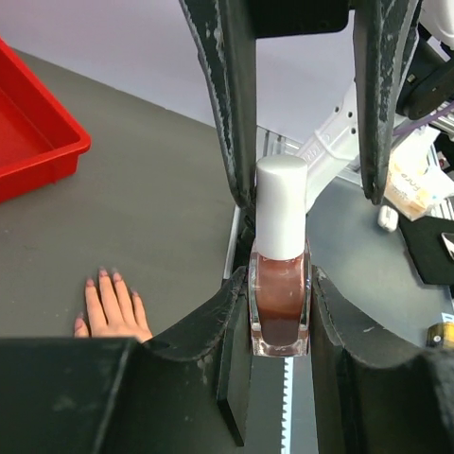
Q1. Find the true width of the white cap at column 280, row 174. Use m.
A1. 0.015 m wide.

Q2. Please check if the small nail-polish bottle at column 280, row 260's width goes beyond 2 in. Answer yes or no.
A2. No.

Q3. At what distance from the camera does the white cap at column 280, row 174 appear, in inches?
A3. The depth is 4.2 in.

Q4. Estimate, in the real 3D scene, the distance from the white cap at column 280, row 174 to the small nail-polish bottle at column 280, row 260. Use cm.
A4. Straight line: 2.8 cm.

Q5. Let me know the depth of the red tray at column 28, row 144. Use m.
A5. It's roughly 0.564 m from the lens.

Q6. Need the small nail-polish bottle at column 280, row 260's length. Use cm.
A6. It measures roughly 6.7 cm.

